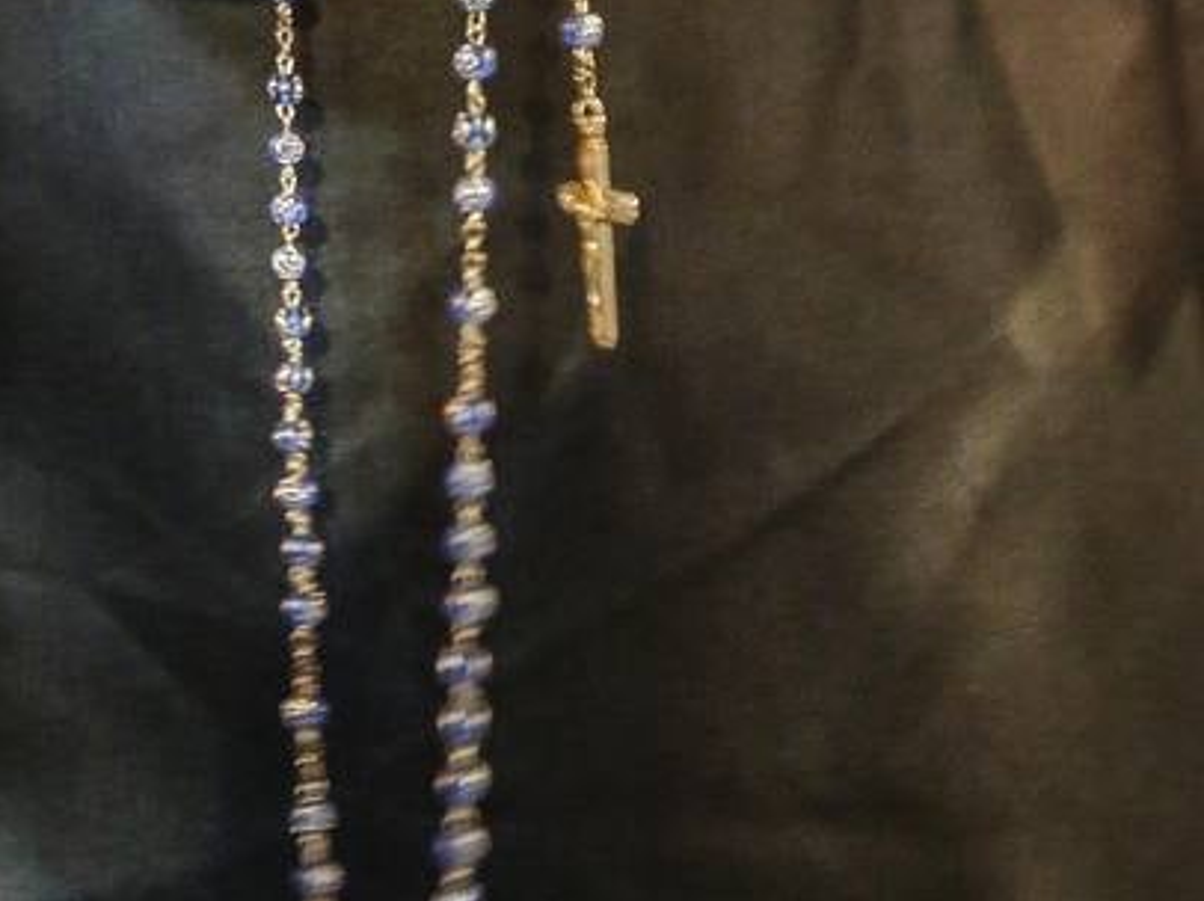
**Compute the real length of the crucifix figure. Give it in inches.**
1.3 inches.

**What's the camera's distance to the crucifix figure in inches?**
19.3 inches.

